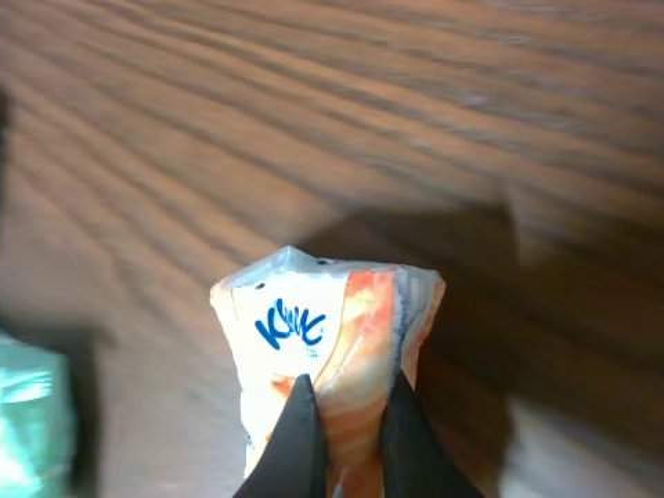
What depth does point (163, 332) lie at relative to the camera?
15.0cm

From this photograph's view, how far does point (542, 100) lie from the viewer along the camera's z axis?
3.58 inches

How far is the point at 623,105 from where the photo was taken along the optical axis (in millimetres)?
84

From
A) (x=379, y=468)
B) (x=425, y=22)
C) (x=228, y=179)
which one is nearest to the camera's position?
(x=379, y=468)

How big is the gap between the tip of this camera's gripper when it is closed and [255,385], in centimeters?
1.8

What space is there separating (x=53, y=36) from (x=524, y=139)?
17.4cm

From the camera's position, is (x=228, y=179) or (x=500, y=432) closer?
(x=500, y=432)

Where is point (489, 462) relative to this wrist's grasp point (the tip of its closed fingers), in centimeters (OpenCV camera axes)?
(3.4, 1.4, 0.6)

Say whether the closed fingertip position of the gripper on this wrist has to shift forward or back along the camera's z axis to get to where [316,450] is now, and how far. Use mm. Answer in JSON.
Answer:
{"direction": "back", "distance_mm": 27}

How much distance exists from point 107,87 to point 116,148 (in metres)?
0.022

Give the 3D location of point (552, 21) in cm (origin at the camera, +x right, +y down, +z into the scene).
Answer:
(4.5, -4.6, 8.9)

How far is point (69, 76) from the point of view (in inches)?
6.54

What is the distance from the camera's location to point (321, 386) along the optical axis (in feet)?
0.273

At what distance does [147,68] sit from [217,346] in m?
0.093

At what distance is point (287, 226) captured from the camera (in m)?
0.124

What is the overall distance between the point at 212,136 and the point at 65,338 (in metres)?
0.107

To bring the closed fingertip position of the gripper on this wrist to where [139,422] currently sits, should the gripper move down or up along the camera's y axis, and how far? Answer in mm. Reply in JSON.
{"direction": "down", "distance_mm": 27}

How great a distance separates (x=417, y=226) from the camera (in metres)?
0.106

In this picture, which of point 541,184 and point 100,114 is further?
point 100,114

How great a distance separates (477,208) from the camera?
0.323 ft

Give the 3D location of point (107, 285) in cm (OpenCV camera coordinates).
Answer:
(-8.1, 1.3, 16.3)

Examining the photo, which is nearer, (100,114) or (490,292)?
(490,292)

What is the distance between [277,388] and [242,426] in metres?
0.054

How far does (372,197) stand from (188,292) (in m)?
0.070

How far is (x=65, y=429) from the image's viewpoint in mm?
166

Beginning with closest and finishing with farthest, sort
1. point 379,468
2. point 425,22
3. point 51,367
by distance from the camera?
point 379,468 < point 425,22 < point 51,367

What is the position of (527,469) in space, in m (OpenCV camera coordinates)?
(0.043, 0.048, 0.097)
